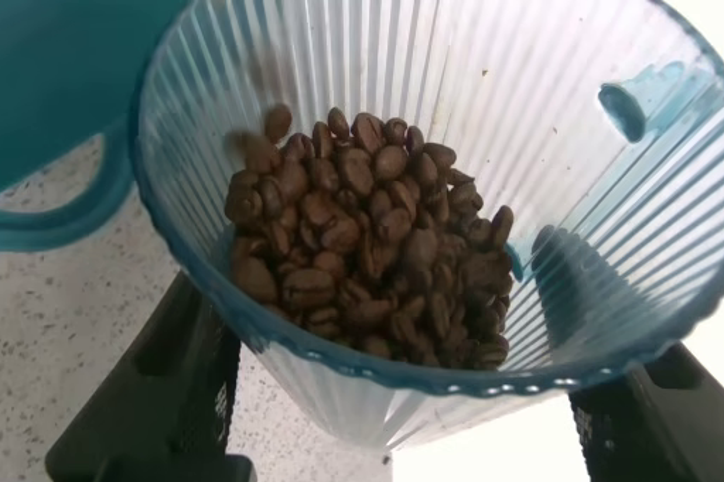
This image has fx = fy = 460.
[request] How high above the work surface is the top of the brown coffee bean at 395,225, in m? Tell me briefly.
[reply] Its top is 0.15 m up.
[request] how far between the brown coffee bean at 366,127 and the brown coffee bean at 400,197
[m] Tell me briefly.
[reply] It comes to 0.02 m.
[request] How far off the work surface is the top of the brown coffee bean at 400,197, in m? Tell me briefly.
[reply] Its top is 0.15 m up.
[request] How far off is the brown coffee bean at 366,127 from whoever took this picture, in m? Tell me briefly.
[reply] The depth is 0.13 m.
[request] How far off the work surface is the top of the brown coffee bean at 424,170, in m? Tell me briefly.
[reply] Its top is 0.15 m up.
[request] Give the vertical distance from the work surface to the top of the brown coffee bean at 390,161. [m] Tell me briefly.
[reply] It reaches 0.14 m.
